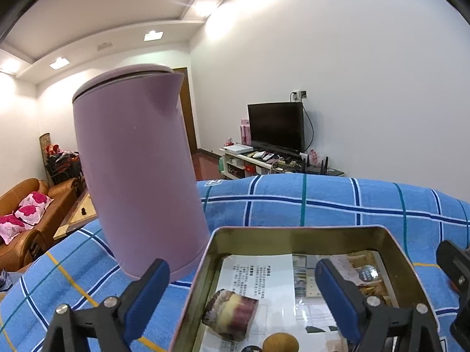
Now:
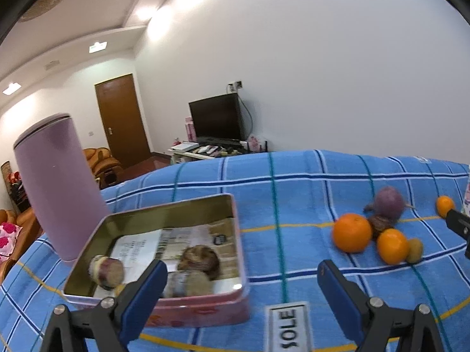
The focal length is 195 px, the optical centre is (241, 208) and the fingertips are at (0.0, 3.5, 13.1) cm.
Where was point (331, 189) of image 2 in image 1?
[444, 231]
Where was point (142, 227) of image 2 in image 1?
[262, 247]
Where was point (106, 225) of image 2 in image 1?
[215, 239]
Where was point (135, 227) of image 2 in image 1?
[252, 246]
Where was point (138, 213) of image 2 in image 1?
[270, 231]
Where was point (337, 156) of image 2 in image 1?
[446, 198]
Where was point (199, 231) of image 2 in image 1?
[340, 262]
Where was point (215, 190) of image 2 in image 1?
[353, 216]
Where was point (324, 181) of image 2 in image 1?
[440, 223]
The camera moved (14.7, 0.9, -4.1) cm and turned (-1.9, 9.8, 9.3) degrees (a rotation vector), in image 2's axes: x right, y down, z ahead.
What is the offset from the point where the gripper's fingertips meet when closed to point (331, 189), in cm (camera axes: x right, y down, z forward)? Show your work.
Match in image 1: (444, 231)
Lens distortion: too large to triangulate
Depth ~ 26.5 cm
Right of the camera ~ 13.3 cm
Down from the camera ~ -2.7 cm
From the fingertips = (right, down, depth) - fingertips = (13.3, -2.7, 26.5) - (0.0, 3.5, 13.1) = (13.3, -6.2, 13.4) cm
Between the fingers? no
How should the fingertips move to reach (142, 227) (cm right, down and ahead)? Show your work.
Match in image 1: (262, 247)
Lens distortion: too large to triangulate
Depth ~ 26.7 cm
Right of the camera ~ -15.1 cm
Down from the camera ~ 2.9 cm
From the fingertips = (right, down, depth) - fingertips = (-15.1, 2.9, 26.7) - (0.0, 3.5, 13.1) = (-15.1, -0.6, 13.6) cm
Between the fingers? no
